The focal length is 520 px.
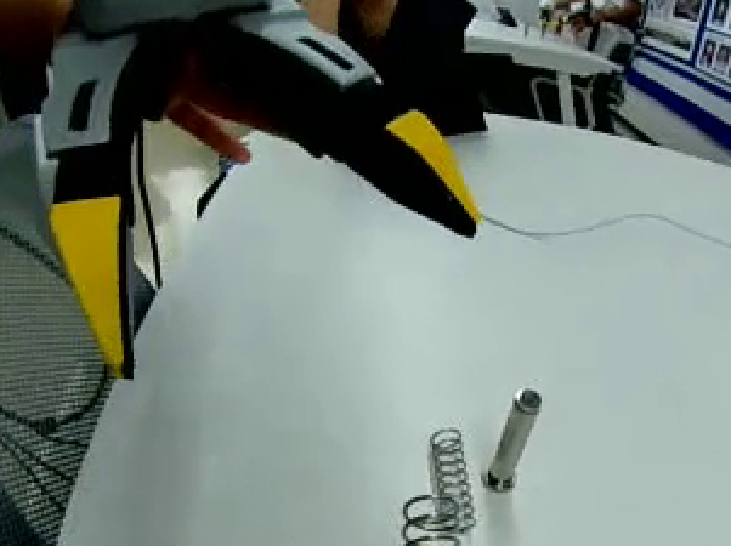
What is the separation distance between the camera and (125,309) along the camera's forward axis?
12.9cm

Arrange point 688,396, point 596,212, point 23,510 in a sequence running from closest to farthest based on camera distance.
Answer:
point 23,510 → point 688,396 → point 596,212

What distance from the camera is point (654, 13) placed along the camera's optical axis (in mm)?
3461

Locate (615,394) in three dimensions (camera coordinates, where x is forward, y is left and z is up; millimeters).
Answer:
(279, -152, -69)

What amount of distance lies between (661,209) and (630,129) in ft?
13.373

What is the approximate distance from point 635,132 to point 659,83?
542 mm

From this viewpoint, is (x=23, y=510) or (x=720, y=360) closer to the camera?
(x=23, y=510)

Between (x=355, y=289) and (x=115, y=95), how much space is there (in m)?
0.233

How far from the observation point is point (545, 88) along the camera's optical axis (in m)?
2.216

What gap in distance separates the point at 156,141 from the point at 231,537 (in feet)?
11.368

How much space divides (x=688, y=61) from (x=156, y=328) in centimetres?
403.3

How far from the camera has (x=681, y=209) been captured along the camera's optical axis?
55.3 cm

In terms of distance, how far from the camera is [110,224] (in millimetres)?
134

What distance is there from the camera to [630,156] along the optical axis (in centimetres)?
70.8

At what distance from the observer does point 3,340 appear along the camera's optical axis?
0.821ft

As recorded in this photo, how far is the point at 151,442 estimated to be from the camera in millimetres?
242

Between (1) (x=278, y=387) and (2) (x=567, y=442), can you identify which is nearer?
(2) (x=567, y=442)

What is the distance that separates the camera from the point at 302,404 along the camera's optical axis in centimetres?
26.7

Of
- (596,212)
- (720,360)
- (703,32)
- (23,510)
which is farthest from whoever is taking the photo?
(703,32)

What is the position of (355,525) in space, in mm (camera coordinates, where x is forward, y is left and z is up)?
(206, 6, -110)

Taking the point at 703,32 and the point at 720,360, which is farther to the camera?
the point at 703,32

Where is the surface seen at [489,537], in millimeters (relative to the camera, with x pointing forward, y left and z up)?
(201, -54, -117)

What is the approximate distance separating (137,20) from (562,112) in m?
2.386
